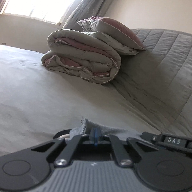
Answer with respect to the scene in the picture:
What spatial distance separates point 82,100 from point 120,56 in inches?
24.60

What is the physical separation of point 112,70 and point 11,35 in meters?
1.912

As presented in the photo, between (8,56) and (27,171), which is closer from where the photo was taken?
(27,171)

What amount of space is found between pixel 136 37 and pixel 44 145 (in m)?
0.823

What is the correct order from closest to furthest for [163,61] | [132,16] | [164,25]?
[163,61] → [164,25] → [132,16]

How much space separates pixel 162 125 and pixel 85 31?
3.169ft

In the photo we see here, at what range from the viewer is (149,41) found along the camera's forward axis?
28.00 inches

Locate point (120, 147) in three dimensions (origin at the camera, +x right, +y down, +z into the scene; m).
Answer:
(0.018, 0.038, 0.075)

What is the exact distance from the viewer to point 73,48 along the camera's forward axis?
1.864ft

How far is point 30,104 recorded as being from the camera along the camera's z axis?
0.227 metres

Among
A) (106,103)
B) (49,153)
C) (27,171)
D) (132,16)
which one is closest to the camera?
(27,171)

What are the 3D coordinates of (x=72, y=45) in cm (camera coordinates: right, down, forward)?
(-12.8, -28.3, 56.3)

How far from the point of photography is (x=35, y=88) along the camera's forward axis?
0.301 meters

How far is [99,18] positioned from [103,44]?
18.1 cm

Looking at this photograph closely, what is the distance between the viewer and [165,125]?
417 mm

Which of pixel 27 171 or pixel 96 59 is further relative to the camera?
pixel 96 59

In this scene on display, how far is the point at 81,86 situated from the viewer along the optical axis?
49.4 centimetres

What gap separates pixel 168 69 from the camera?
1.703 ft

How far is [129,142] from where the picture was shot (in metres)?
0.082

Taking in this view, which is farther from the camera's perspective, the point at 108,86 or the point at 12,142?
the point at 108,86

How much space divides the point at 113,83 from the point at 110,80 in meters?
0.073

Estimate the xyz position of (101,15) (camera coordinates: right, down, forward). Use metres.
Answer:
(0.130, -1.566, 1.740)

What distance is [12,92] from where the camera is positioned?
9.01 inches
